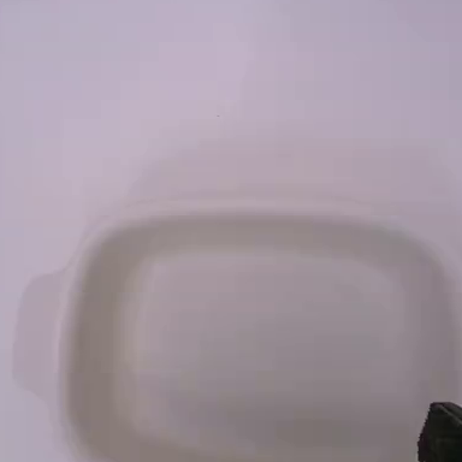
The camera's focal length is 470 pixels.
Query: What's the sideways correction so the jaws line up with the white dish near (262, 350)?
Result: Close to 3.3 centimetres to the right.
Query: how far till the fingertips are even with the white dish near (262, 350)
Result: 13.6 centimetres more.
